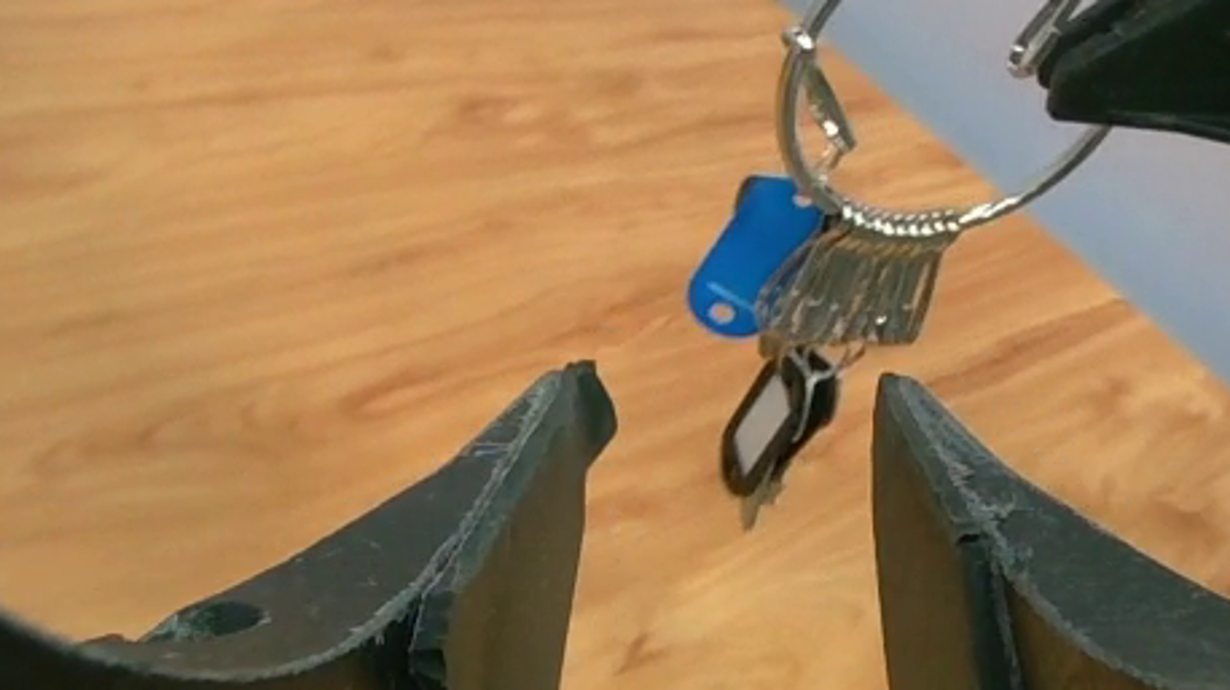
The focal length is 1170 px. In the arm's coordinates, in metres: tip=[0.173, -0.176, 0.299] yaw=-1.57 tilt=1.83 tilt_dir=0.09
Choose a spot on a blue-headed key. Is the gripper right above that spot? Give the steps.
Blue-headed key: at (777, 218)
Going straight down, the gripper lands: below the image
Gap right in the image ~ 0.026 m
Gap up in the image ~ 0.110 m
Image right, in the arm's axes = (cos(yaw), sin(yaw)) = (cos(-1.57), sin(-1.57)) = (0.001, -1.000)
Image up, in the arm's axes = (-sin(yaw), cos(yaw)) = (1.000, 0.001)
Move = gap right * image right + gap up * image up = 0.026 * (0.001, -1.000) + 0.110 * (1.000, 0.001) = (0.110, -0.026) m
Target = tip + move = (0.173, -0.176) + (0.110, -0.026) = (0.283, -0.202) m
Length of the move = sqrt(0.110**2 + (-0.026)**2) = 0.113 m
Lined up (within 0.02 m)? 0.113 >= 0.02, so no
